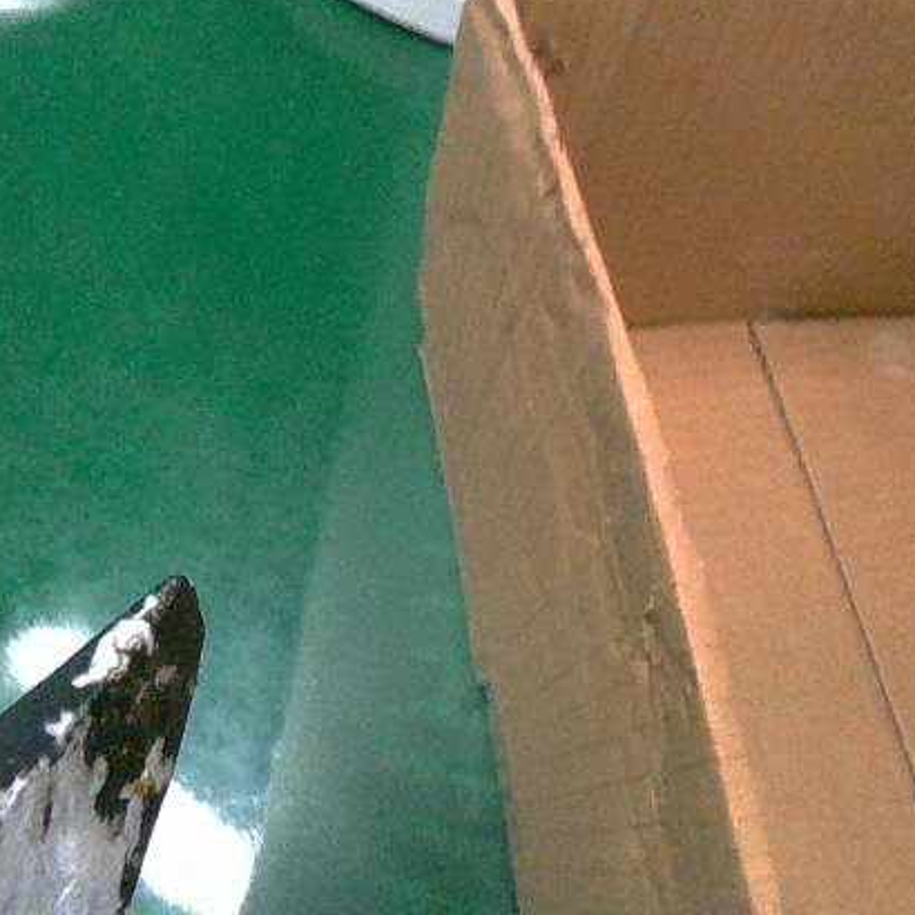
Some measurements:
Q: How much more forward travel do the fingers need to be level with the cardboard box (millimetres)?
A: 279
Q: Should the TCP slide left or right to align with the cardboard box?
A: right
